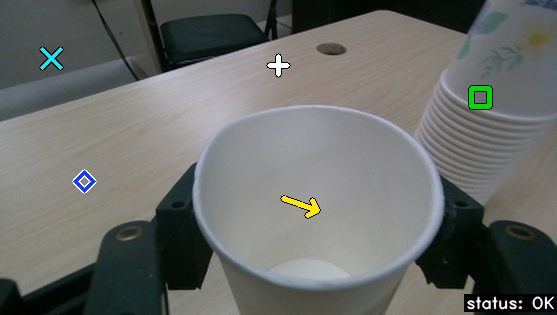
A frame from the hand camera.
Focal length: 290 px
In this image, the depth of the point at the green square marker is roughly 17 centimetres.
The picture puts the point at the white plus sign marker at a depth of 43 centimetres.
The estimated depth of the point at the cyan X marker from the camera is 118 centimetres.
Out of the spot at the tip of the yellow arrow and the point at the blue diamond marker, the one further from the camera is the point at the blue diamond marker.
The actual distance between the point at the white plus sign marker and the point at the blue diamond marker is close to 29 centimetres.
